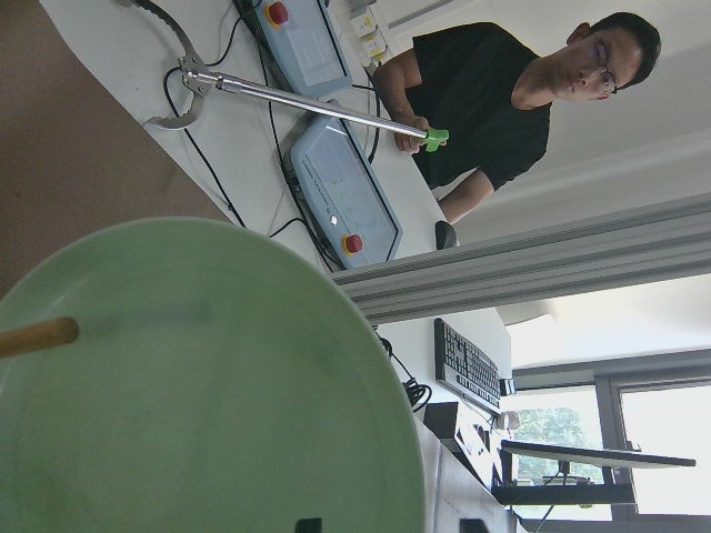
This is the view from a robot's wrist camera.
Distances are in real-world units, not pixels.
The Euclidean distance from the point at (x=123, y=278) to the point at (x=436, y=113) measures 134.8 cm.
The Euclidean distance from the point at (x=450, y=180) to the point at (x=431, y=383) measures 73.0 cm.
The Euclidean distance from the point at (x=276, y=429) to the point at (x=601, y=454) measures 92.6 cm.
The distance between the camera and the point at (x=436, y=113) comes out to 144.2 cm.
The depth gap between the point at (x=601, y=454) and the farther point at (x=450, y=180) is 65.9 cm.
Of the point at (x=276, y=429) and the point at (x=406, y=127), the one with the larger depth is the point at (x=406, y=127).
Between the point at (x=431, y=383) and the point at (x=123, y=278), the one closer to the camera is the point at (x=123, y=278).
